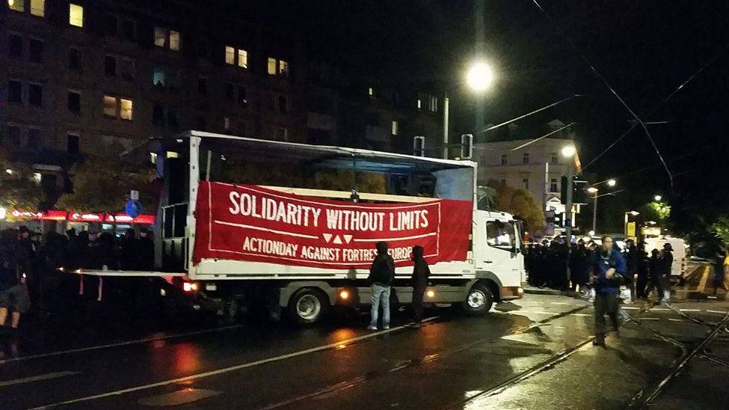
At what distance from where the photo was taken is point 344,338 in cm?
1155

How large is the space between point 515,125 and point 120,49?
4715 centimetres

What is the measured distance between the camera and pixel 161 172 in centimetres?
1334

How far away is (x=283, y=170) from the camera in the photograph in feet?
109

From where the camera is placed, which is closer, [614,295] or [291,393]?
[291,393]

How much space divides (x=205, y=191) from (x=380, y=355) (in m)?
4.20

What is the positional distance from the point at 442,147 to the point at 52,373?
41.7ft

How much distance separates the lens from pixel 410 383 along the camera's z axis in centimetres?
805

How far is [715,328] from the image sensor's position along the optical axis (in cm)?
1359

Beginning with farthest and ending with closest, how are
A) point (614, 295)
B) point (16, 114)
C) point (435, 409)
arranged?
1. point (16, 114)
2. point (614, 295)
3. point (435, 409)

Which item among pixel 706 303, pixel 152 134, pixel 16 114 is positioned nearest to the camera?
pixel 706 303

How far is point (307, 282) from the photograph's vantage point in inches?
503

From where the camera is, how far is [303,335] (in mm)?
11797

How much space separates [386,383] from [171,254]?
6071 millimetres

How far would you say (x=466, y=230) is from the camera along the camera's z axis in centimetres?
1484

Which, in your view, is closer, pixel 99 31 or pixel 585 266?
pixel 585 266

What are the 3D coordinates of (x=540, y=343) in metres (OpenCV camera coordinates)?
(3.04, 2.38, 11.30)

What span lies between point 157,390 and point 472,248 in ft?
29.2

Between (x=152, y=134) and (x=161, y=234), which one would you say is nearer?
(x=161, y=234)

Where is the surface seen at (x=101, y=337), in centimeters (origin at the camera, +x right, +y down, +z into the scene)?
(-454, 229, 1130)

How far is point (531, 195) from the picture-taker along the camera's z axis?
54.4m

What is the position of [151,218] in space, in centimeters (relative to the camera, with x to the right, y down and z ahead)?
(-1328, 86, 4084)

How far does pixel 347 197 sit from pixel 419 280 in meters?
2.26
